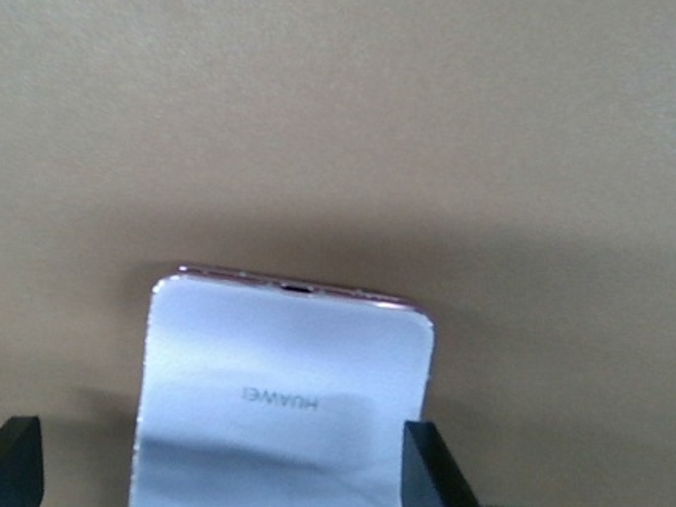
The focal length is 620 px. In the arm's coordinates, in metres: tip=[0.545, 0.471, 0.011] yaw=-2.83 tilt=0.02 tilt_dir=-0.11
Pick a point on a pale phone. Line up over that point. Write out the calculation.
Pale phone: at (283, 388)
Spot straight below the gripper: (227, 436)
Offset right in the image ≈ 0.015 m
Offset up in the image ≈ 0.013 m
Image right, in the arm's axes = (cos(yaw), sin(yaw)) = (cos(-2.83), sin(-2.83)) = (-0.952, -0.307)
Image up, in the arm's axes = (-sin(yaw), cos(yaw)) = (0.307, -0.952)
Move = offset right × image right + offset up × image up = 0.015 × (-0.952, -0.307) + 0.013 × (0.307, -0.952) = (-0.010, -0.017) m
Goal = tip + move = (0.545, 0.471) + (-0.010, -0.017) = (0.535, 0.454) m
Length of the move = √((-0.010)² + (-0.017)²) = 0.01972 m
Lined up before moving (within 0.02 m)? 0.01972 < 0.02, so yes
